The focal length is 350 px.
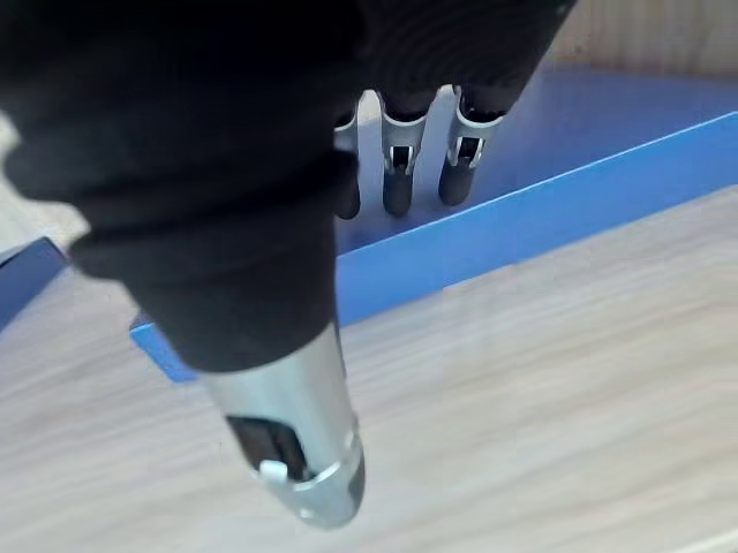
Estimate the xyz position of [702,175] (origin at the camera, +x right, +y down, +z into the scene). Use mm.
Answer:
(168, -56, 168)

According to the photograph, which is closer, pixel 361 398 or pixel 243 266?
pixel 243 266

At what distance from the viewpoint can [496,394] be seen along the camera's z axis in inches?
5.05

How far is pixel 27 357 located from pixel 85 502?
0.598 ft

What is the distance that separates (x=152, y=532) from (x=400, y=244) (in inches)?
5.84

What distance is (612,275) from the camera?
6.15 inches

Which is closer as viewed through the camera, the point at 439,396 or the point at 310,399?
the point at 310,399

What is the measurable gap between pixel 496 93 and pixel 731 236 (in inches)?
5.42

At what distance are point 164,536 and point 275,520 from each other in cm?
4.4

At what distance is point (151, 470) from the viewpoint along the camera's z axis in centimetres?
15.4

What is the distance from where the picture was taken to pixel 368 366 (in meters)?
0.158

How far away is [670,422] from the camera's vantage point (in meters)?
0.101

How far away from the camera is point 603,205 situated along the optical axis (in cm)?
16.8

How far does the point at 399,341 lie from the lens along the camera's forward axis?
0.164m

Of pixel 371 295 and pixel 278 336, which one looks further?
pixel 371 295

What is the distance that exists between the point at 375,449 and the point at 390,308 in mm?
72

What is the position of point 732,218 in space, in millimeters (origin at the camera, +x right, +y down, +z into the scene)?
(175, -33, 159)

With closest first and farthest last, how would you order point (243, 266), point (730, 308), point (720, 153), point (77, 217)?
point (243, 266)
point (730, 308)
point (720, 153)
point (77, 217)

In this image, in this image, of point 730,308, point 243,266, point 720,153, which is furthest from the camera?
point 720,153

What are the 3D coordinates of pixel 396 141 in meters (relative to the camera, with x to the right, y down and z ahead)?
(0.015, -0.061, 0.144)

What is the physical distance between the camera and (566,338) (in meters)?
0.138

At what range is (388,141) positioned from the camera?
0.147 meters

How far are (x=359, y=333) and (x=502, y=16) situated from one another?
139 mm
